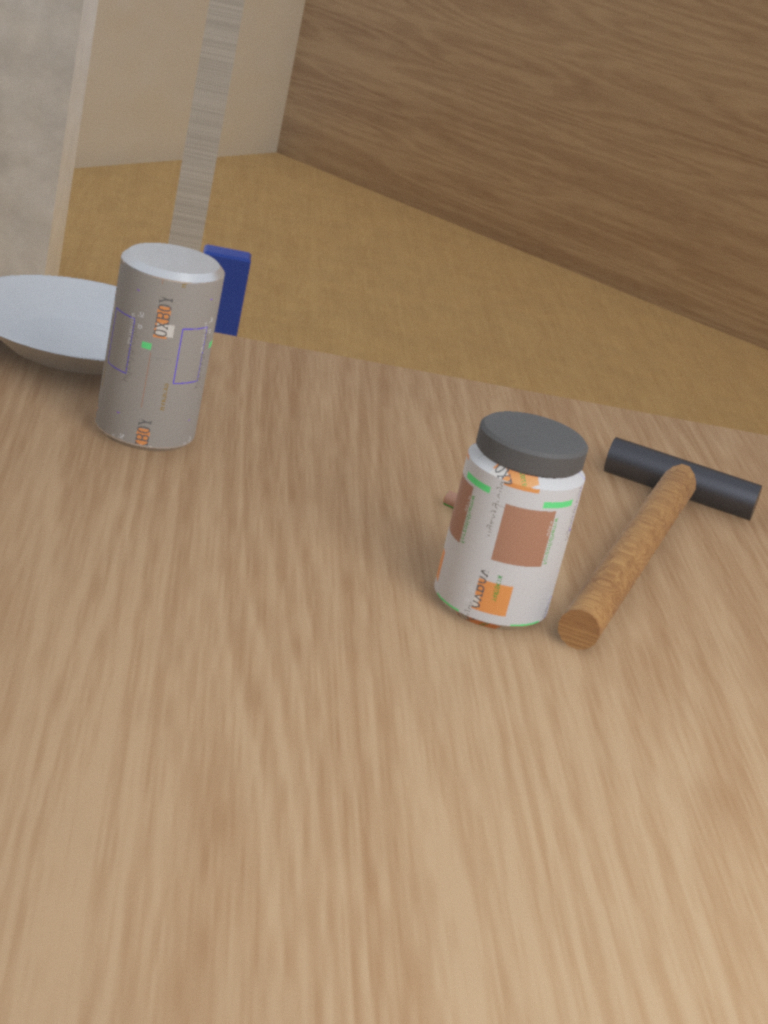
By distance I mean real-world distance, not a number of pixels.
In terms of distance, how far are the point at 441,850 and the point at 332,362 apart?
0.639 m

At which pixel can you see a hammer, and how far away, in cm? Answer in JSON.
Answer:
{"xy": [647, 529], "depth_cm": 115.5}

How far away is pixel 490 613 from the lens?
1025mm

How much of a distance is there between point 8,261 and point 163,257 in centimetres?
210.8

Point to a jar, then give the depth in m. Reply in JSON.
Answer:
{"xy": [511, 520], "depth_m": 1.002}

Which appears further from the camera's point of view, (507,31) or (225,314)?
(507,31)

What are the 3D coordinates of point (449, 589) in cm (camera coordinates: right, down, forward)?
(3.8, 4.5, 103.5)

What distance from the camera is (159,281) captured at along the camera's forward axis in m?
1.112

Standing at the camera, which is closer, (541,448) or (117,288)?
(541,448)

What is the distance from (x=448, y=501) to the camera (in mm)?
1178

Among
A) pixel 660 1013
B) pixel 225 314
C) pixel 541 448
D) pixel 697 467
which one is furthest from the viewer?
pixel 225 314

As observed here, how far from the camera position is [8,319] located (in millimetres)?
1308

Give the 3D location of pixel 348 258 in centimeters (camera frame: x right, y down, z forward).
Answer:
(-8.1, -58.1, 410.7)

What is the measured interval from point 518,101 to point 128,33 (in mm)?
960

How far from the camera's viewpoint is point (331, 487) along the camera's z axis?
1.172m

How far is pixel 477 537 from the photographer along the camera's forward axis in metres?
1.014

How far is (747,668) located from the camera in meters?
1.060

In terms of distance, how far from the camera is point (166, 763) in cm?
83.6

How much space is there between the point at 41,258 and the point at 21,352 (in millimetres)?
1966
